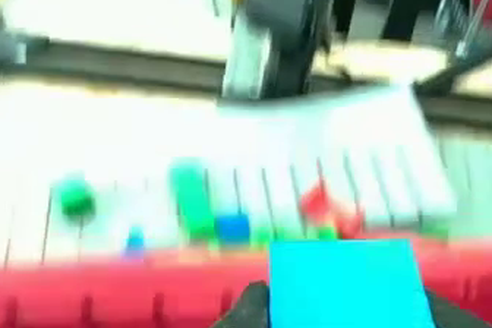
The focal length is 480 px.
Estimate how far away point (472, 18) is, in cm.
209.6
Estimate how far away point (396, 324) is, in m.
0.088
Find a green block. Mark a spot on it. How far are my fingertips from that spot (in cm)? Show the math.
Where the fingertips would meet: at (343, 308), depth ≈ 11.0 cm
Green block: at (72, 194), depth ≈ 45.9 cm
Ahead = object depth − fingertip depth = 45.9 − 11.0 = 34.9 cm
Right of the fingertips ≈ -23.1 cm
Down from the fingertips ≈ -5.0 cm
Distance = √(ahead² + right² + down²) = √(34.9² + (-23.1)² + (-5.0)²) = 42.1 cm
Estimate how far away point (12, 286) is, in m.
0.222
